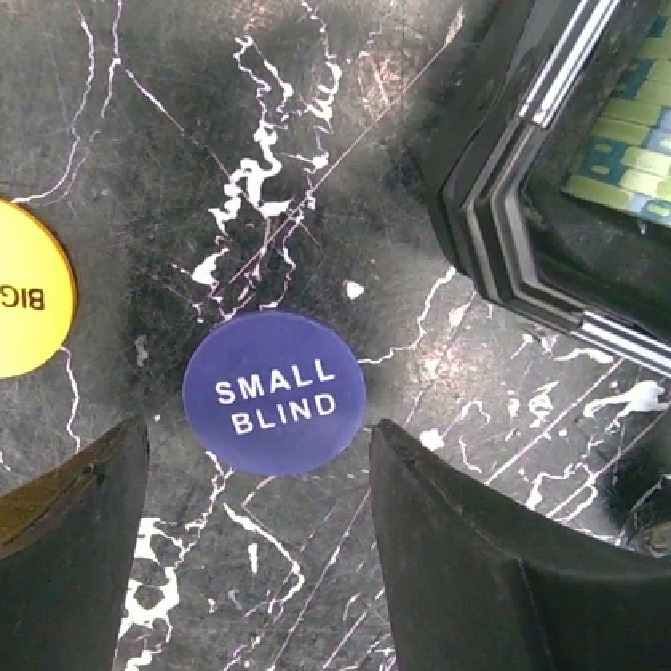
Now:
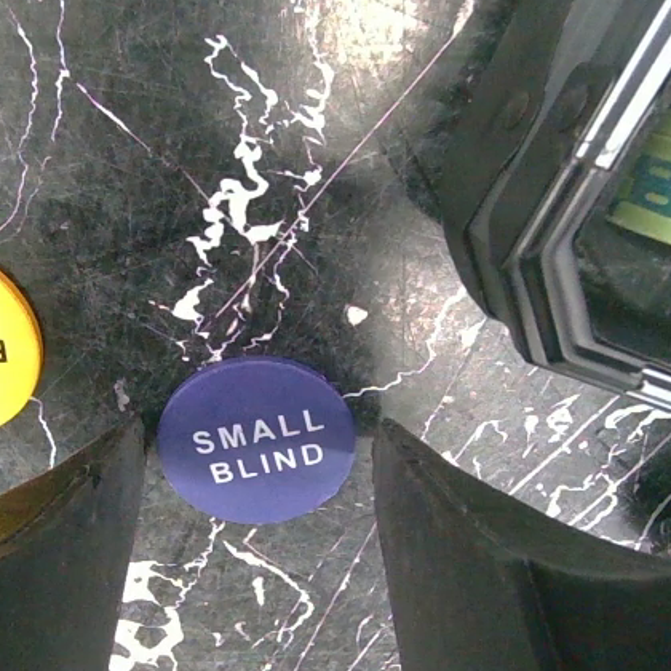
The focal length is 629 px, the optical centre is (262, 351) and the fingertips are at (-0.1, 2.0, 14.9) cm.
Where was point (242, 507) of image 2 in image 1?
[259, 458]
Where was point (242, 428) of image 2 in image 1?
[259, 379]
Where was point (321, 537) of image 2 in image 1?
[315, 507]
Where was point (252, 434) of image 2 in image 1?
[269, 384]
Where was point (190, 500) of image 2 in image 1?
[208, 452]
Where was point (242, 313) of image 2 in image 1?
[252, 281]
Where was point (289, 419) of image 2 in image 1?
[303, 369]
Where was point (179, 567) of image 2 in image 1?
[180, 527]
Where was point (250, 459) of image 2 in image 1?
[267, 409]
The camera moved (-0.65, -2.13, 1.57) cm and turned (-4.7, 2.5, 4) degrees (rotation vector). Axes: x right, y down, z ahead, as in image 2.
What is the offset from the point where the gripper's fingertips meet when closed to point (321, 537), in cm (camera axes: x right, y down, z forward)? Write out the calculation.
Match in image 1: (315, 507)
Lens distortion: small
Without the rotation = (315, 507) rotated by (4.7, -2.5, -4) degrees = (296, 450)
Disparity in y = 450 - 537 = -87 px
Pixels from centre = 450 - 351 = 99 px
Depth = (focal length * move down - pixels from centre * move ahead) / disparity = (629 * (-2.13) - 99 * 1.57) / (-87) = (-1339.77 - 155.43) / (-87) = -1495.2 / (-87) = 17.2 cm
Right of the camera = (x - centre x) * depth / focal length = (321 - 262) * 17.2 / 629 = 1.6 cm
Down from the camera = (y - centre y) * depth / focal length = (537 - 351) * 17.2 / 629 = 5.1 cm
From the fingertips = (right, down, depth) - fingertips = (1.6, 5.1, 17.2) - (-0.1, 2.0, 14.9) = (1.7, 3.1, 2.3) cm
Would the fingertips close on that exact spot? no
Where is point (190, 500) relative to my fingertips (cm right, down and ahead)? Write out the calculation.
Match in image 1: (208, 452)
Lens distortion: small
Without the rotation = (208, 452) rotated by (4.7, -2.5, -4) degrees = (186, 404)
Disparity in y = 404 - 500 = -96 px
Pixels from centre = 404 - 351 = 53 px
Depth = (focal length * move down - pixels from centre * move ahead) / disparity = (629 * (-2.13) - 53 * 1.57) / (-96) = (-1339.77 - 83.21) / (-96) = -1422.98 / (-96) = 14.8 cm
Right of the camera = (x - centre x) * depth / focal length = (190 - 262) * 14.8 / 629 = -1.7 cm
Down from the camera = (y - centre y) * depth / focal length = (500 - 351) * 14.8 / 629 = 3.5 cm
From the fingertips = (right, down, depth) - fingertips = (-1.7, 3.5, 14.8) - (-0.1, 2.0, 14.9) = (-1.6, 1.5, -0.1) cm
Would the fingertips close on that exact spot? yes
